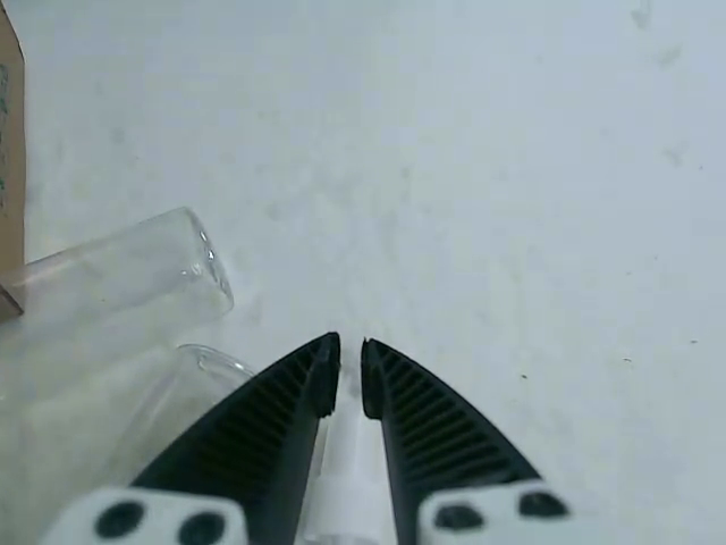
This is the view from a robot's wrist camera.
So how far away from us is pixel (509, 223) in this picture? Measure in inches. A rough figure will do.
10 inches.

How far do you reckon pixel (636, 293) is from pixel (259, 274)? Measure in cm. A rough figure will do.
18 centimeters.

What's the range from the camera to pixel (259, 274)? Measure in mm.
224 millimeters.

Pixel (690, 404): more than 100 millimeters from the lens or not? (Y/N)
Y.

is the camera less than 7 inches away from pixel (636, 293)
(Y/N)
N.

